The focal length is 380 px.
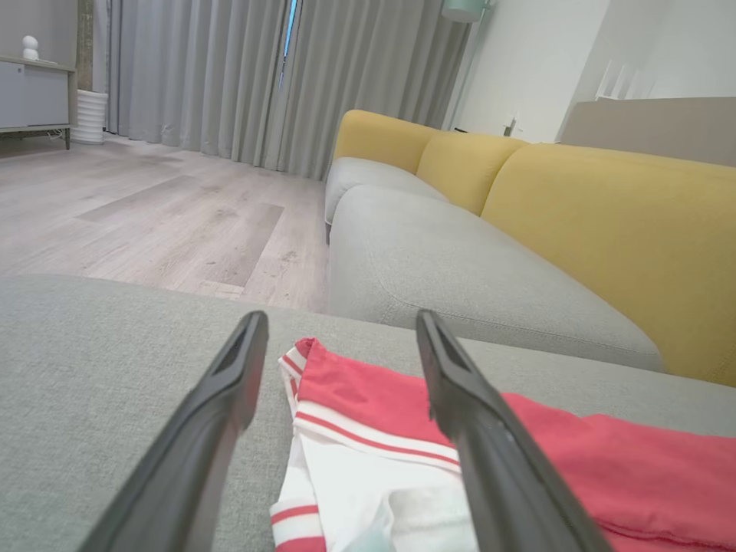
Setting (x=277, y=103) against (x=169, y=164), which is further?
(x=277, y=103)

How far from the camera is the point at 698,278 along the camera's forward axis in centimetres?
70.7

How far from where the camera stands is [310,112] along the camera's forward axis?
3.370 metres

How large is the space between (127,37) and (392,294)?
12.109 feet

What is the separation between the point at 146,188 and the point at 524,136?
2029mm

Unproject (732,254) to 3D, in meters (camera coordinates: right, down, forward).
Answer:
(0.623, -0.036, 0.663)

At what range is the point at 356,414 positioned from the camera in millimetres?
216

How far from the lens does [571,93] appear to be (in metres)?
1.735

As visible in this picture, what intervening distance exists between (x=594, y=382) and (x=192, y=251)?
4.286ft

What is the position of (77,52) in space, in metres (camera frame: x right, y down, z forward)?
(-1.996, -1.546, 2.407)

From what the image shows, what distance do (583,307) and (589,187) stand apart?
0.502 m

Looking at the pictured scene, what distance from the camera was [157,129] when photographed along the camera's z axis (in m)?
3.238

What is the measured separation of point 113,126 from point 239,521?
13.049 feet

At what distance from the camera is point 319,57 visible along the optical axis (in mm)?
3227

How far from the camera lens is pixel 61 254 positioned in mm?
1061

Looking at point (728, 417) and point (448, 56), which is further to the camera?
point (448, 56)

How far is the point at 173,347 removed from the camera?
0.270 meters

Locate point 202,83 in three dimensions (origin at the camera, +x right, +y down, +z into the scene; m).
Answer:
(-1.429, -1.666, 3.173)

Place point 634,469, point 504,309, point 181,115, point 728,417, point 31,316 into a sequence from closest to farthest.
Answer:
point 634,469 → point 31,316 → point 728,417 → point 504,309 → point 181,115

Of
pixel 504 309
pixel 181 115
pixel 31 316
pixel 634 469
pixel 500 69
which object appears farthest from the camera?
pixel 181 115

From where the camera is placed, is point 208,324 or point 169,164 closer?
point 208,324

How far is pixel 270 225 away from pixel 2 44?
1.926 m

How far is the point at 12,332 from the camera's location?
244 millimetres
